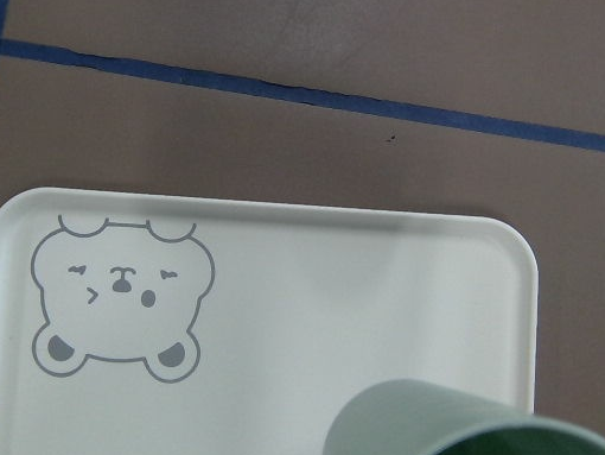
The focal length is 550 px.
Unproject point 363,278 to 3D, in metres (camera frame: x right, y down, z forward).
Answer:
(0.035, 0.030, 0.322)

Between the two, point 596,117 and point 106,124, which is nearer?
point 106,124

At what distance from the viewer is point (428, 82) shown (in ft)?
1.088

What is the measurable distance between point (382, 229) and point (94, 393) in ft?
0.618

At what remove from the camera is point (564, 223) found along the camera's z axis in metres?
0.335

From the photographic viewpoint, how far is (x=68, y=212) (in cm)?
30.7

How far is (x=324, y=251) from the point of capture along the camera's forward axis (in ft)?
1.051

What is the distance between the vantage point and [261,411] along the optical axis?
31.3 centimetres

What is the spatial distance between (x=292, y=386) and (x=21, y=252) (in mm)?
171

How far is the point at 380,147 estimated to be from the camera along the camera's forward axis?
327 mm

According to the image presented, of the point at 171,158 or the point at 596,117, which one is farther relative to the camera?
the point at 596,117

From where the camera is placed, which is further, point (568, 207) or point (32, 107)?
point (568, 207)

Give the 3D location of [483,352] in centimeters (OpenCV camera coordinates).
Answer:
(10.5, 7.2, 32.6)

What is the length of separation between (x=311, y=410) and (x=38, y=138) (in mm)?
222

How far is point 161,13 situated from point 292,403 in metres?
0.240

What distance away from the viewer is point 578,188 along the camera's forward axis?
1.105 feet

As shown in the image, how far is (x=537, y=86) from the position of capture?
33.7cm

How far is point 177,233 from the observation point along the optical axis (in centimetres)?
31.3

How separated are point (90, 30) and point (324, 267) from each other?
0.196m

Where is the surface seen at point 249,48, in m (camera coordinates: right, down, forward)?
(-0.031, -0.107, 0.323)

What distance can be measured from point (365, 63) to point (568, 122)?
0.128 metres
